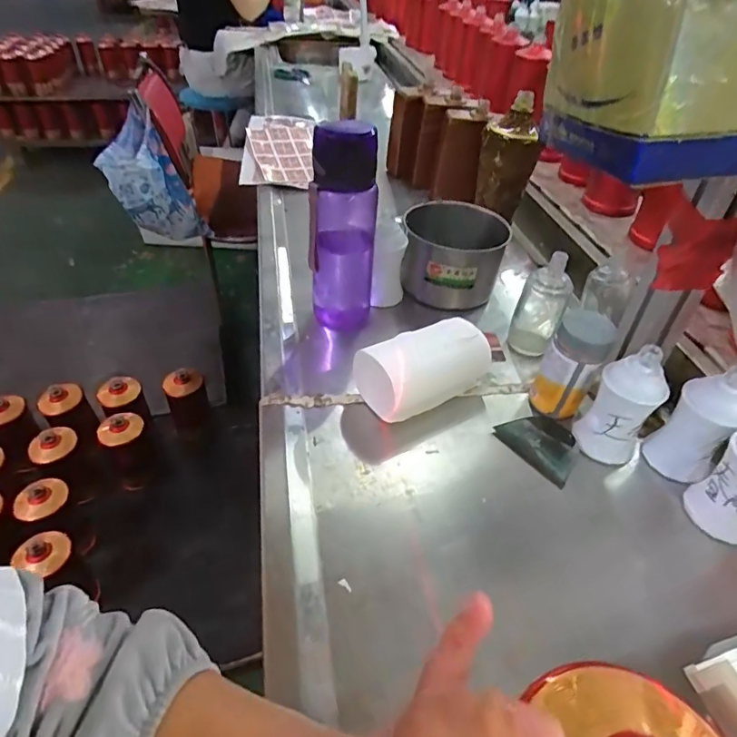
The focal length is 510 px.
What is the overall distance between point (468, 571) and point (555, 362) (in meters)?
0.24

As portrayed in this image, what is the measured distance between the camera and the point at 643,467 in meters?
0.50

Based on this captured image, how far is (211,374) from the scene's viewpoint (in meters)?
1.50

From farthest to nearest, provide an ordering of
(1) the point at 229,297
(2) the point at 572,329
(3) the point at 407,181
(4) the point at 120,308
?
(1) the point at 229,297, (4) the point at 120,308, (3) the point at 407,181, (2) the point at 572,329

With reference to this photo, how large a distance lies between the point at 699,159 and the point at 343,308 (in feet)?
1.29

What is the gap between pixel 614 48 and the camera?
0.32 meters

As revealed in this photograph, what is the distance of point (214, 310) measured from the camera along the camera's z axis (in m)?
1.42

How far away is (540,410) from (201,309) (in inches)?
43.93

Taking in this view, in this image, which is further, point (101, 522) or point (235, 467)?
point (235, 467)

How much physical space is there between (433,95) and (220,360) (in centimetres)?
92.3

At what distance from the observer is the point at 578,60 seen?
343 mm

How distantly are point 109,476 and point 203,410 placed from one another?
0.27m

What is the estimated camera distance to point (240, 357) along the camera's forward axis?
1680 millimetres

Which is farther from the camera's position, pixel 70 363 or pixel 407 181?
pixel 70 363

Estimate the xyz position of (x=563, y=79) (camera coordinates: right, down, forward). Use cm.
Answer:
(13.9, -20.7, 36.3)

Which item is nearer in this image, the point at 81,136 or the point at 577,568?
the point at 577,568

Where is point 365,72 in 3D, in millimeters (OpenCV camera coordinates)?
(-9, -883, 1509)

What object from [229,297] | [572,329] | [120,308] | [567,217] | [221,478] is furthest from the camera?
[229,297]

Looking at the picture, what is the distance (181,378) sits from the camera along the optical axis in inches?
43.57

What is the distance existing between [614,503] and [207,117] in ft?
7.84

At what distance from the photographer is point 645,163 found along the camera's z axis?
0.32 meters

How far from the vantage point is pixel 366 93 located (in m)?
1.63

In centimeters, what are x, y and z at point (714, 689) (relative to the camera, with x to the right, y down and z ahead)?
(16.7, 15.5, 24.4)
